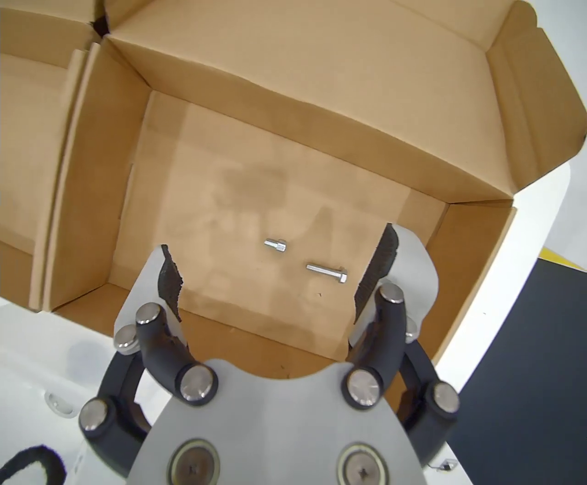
From where this photo was taken, how far away is the spot at pixel (390, 148) (millimetres)? Digits only.
155

How far are the spot at pixel (319, 327) and the spot at pixel (60, 448) from each other (millimetres)? Digits only.
435

The spot at pixel (60, 448) is how far from the camera (millimetres)? Digits only.
291

What distance separates the spot at pixel (155, 175) from the camera (millimetres)? Digits only.
214

Compare the depth of the spot at pixel (80, 171) and the spot at pixel (90, 272); which is closer to the camera?
spot at pixel (80, 171)

Estimate depth: the spot at pixel (97, 48). Give it in millimetres. Digits only.
135

